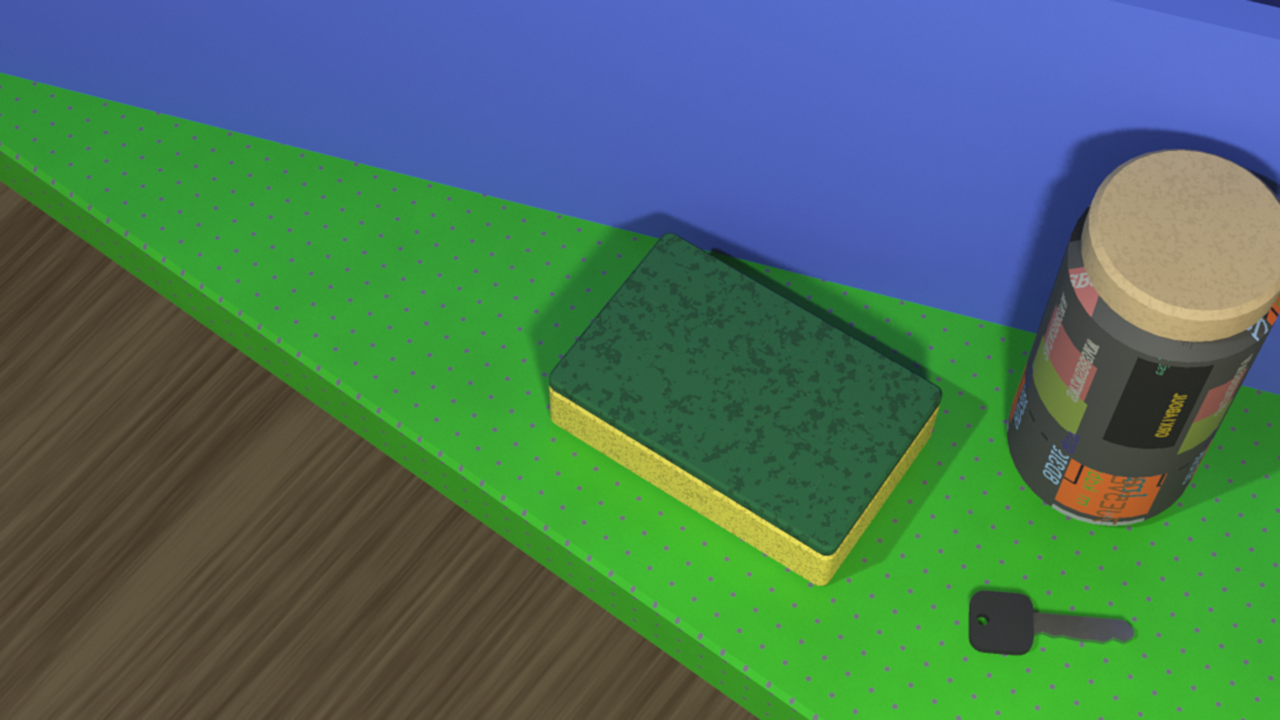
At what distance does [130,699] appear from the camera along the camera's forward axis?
1500 mm

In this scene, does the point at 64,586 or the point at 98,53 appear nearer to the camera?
the point at 98,53

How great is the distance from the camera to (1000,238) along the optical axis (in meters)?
0.688

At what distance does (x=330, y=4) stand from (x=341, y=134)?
7.1cm

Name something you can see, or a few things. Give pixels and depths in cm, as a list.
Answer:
- sponge [744, 406]: 67.9 cm
- key [1025, 624]: 67.2 cm

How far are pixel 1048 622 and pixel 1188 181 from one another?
15.1 centimetres

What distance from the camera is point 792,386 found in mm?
683

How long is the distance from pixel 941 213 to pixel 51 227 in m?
1.152

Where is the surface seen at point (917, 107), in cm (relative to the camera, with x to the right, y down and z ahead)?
(8.2, -7.5, 64.4)

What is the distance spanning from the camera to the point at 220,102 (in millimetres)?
750

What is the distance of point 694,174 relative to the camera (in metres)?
0.706

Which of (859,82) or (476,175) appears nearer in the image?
(859,82)

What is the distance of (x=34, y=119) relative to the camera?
764 millimetres

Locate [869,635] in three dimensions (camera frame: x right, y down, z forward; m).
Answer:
(0.071, 0.085, 0.672)

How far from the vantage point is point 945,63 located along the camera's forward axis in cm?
62.3

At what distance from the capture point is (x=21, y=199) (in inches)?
67.18

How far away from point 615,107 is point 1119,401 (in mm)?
184

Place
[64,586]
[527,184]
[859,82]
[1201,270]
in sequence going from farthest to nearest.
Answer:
[64,586] > [527,184] > [859,82] > [1201,270]
